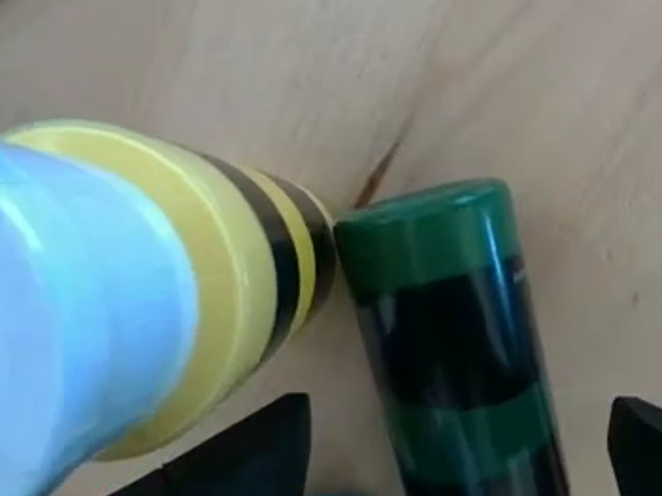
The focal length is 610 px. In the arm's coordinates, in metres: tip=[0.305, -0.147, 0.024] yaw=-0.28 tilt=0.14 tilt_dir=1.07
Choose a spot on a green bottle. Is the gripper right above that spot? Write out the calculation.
Green bottle: at (464, 393)
Spot straight below the gripper: (458, 421)
Gap right in the picture ≈ 0.001 m
Gap up in the picture ≈ 0.005 m
Picture right, in the arm's axes = (cos(yaw), sin(yaw)) = (cos(-0.28), sin(-0.28)) = (0.961, -0.276)
Picture up, in the arm's axes = (-sin(yaw), cos(yaw)) = (0.276, 0.961)
Move = gap right · picture right + gap up · picture up = 0.001 · (0.961, -0.276) + 0.005 · (0.276, 0.961) = (0.002, 0.005) m
Target = tip + move = (0.305, -0.147) + (0.002, 0.005) = (0.307, -0.142) m
Distance to move = √(0.002² + 0.005²) = 0.005 m
Lined up (within 0.02 m)? 0.005 < 0.02, so yes
